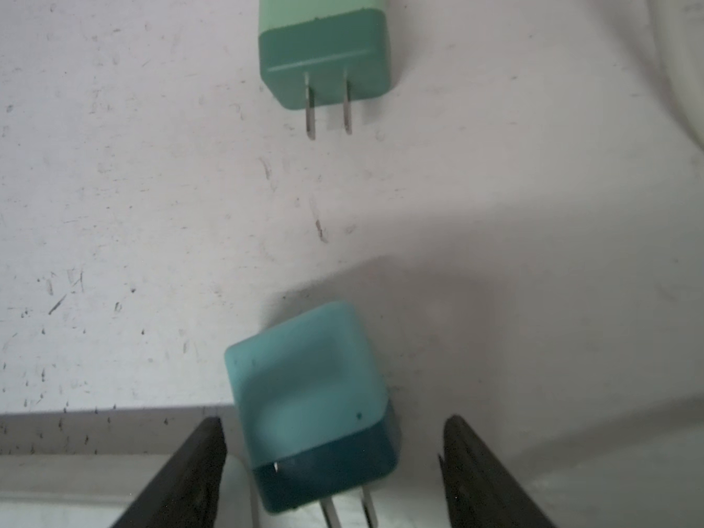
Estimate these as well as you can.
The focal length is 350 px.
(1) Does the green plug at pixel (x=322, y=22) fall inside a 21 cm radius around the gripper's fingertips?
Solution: yes
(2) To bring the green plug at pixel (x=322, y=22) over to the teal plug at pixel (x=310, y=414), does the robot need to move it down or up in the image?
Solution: down
